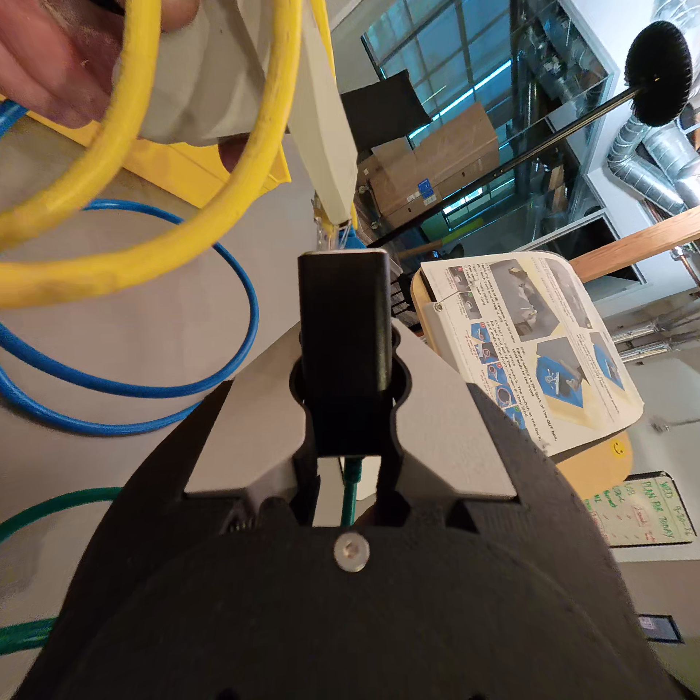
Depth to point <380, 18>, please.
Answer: 4.1 meters
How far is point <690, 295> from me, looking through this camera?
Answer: 3.2 meters
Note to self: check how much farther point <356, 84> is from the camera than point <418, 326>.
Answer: 2.4 meters
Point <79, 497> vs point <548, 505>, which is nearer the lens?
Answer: point <548, 505>
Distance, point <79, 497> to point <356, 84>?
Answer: 6.1 meters
